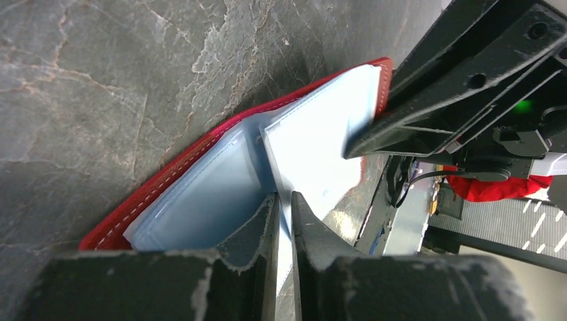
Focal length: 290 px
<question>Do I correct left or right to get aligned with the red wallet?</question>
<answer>left</answer>
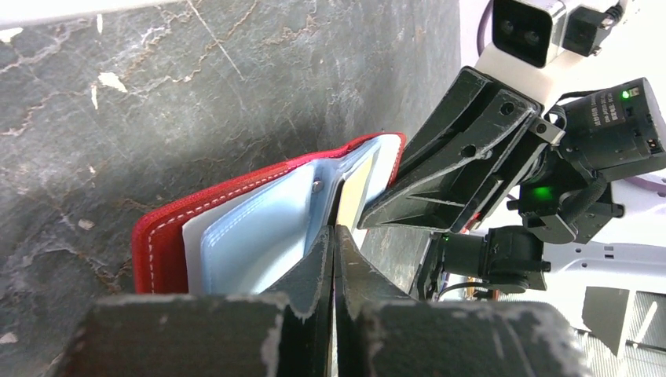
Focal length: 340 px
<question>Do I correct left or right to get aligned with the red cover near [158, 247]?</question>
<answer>left</answer>
